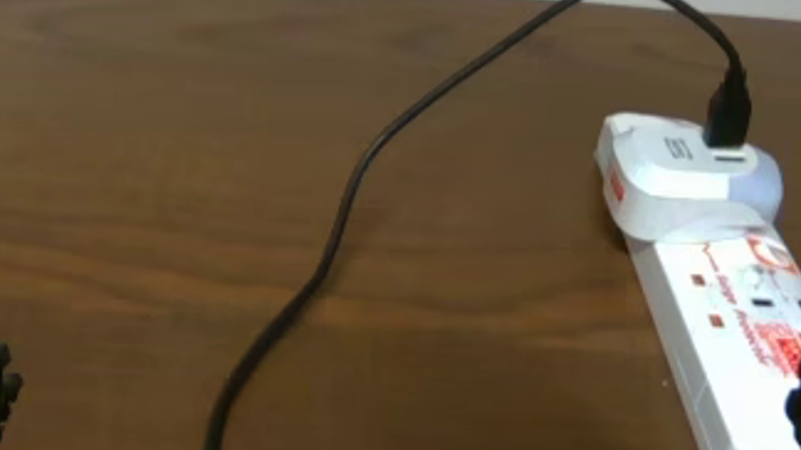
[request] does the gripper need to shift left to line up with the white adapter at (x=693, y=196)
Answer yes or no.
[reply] no
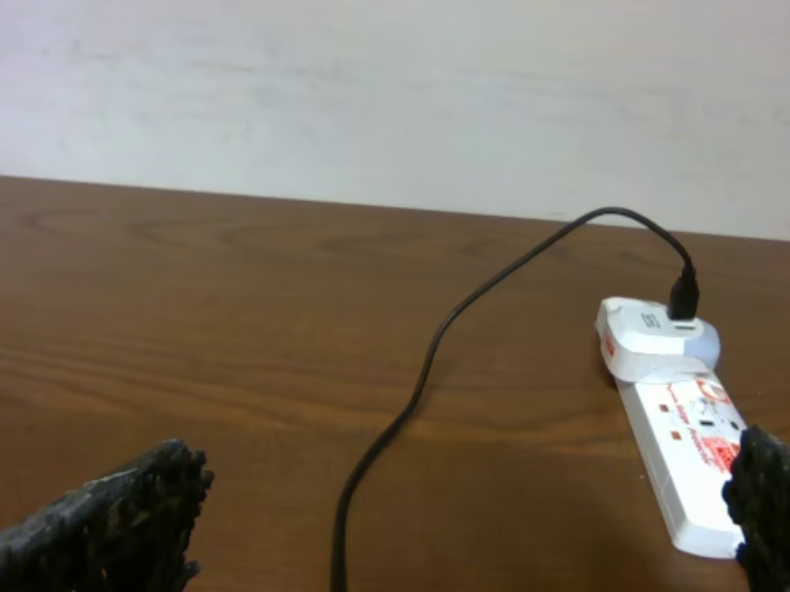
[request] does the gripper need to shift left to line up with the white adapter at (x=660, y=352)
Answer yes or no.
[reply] no
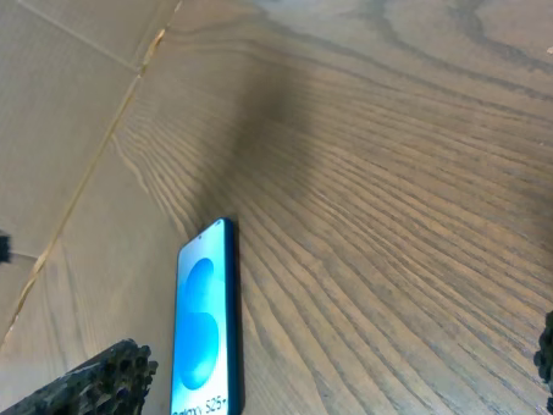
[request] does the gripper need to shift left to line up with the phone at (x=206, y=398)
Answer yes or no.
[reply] yes
